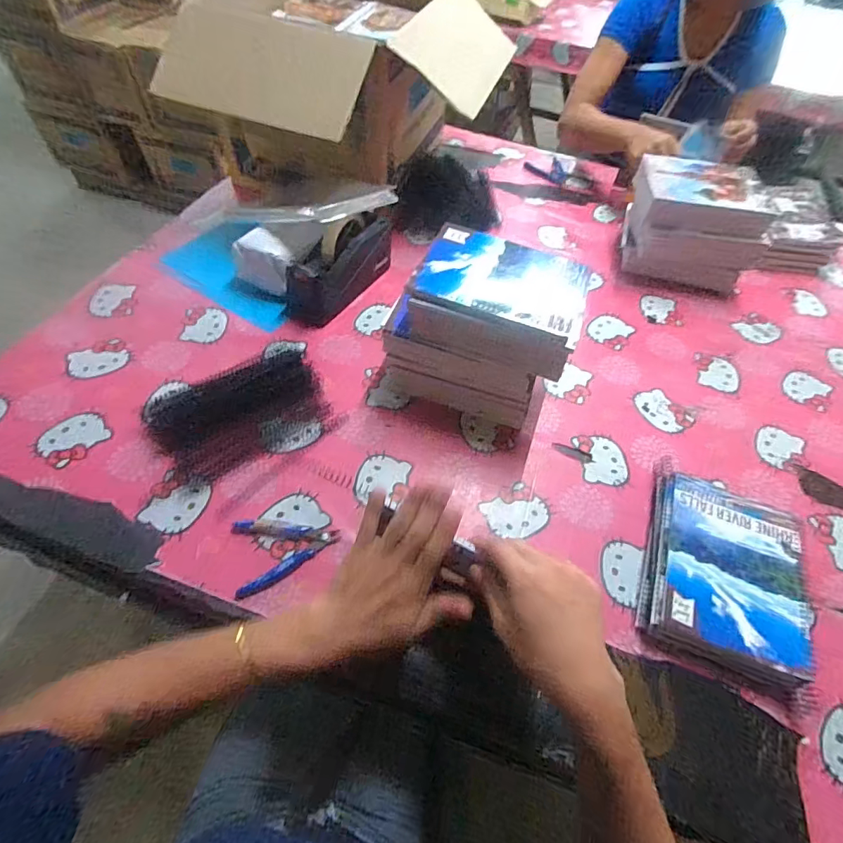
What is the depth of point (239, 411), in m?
0.628
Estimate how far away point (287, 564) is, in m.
0.529
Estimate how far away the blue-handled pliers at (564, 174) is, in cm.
107.6
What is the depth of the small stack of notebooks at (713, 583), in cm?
53.1
